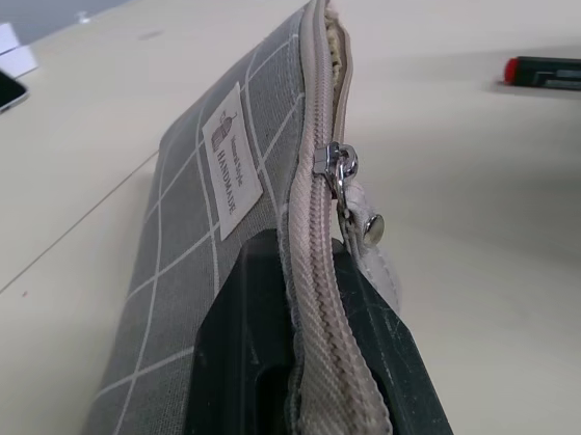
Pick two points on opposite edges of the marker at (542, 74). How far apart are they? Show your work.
Real size ≈ 1.8 cm
Edges: (542, 86), (543, 58)
Size in pixels = √((543 - 542)² + (86 - 58)²) = 28 px
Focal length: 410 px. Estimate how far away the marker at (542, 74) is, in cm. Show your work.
Depth = focal length · real size / size in pixels = 410 · 1.8 / 28 = 26.4 cm
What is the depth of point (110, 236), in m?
0.222
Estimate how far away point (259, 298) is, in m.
0.067
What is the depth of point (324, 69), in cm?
11.0
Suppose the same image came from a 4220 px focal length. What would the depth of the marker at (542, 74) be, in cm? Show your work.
Depth = focal length · real size / size in pixels = 4220 · 1.8 / 28 = 271.3 cm
